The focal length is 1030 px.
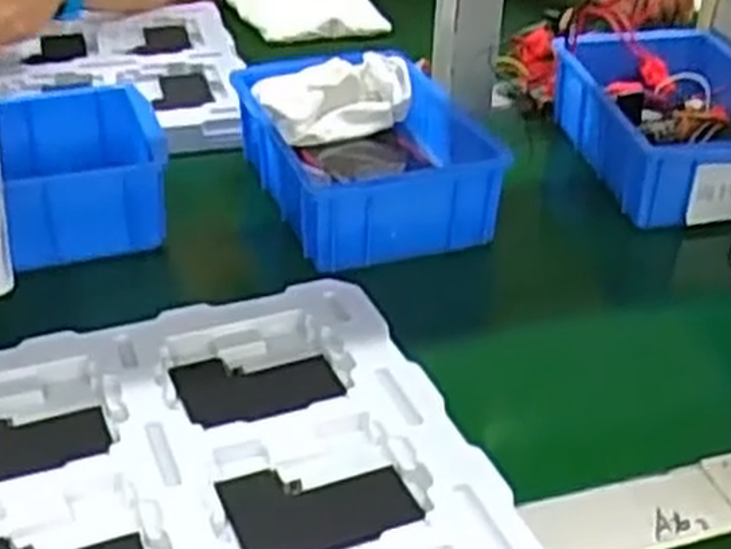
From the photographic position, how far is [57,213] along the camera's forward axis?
61.3cm

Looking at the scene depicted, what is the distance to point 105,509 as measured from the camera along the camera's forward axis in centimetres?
44.9

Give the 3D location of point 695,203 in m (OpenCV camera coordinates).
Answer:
(0.216, -0.046, 0.677)

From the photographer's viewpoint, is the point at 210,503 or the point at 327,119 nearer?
the point at 210,503

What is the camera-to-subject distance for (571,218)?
78.2 cm

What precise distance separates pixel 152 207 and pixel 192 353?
127mm

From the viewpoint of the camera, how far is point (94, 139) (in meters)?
0.71

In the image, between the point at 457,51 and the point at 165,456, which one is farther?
the point at 457,51

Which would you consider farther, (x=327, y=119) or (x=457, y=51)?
(x=457, y=51)

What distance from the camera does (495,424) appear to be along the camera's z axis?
2.687ft

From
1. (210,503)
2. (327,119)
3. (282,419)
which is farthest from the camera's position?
(327,119)

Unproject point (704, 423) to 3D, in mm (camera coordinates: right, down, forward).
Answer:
(248, 109, 757)

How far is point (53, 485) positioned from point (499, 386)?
0.43m

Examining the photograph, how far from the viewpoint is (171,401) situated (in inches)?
19.94

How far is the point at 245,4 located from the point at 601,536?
71.2 centimetres

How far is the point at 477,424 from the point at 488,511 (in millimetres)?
379

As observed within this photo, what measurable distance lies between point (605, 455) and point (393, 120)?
305mm

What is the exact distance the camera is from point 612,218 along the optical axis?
720 mm

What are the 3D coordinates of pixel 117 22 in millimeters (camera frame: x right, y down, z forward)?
(-229, -233, 948)

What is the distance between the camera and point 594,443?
2.617ft

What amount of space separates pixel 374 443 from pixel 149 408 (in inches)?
4.35

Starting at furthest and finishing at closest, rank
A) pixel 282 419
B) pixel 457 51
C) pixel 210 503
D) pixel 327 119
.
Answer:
pixel 457 51
pixel 327 119
pixel 282 419
pixel 210 503

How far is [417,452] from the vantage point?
0.47 meters
